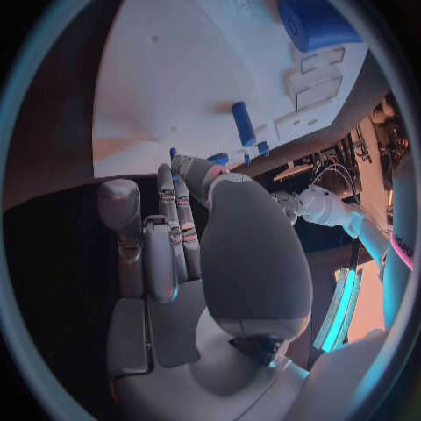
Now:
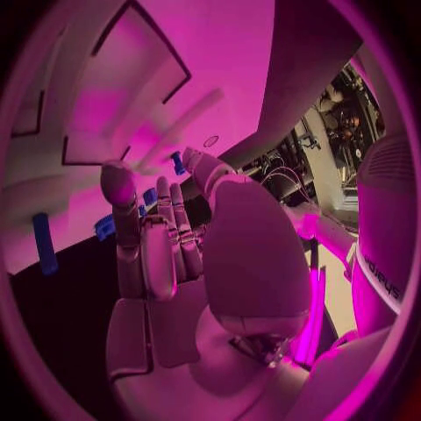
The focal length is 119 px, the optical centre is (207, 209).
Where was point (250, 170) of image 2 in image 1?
[300, 166]
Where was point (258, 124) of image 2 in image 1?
[332, 120]
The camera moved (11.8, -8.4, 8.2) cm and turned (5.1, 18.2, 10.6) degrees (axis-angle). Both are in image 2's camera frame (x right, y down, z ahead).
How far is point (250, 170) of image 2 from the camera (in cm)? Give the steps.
Match in image 1: (300, 166)
Lens distortion: too large to triangulate
Estimated depth ≈ 151.7 cm
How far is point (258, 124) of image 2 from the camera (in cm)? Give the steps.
Match in image 1: (332, 120)
Lens distortion: too large to triangulate
Estimated depth ≈ 18.7 cm
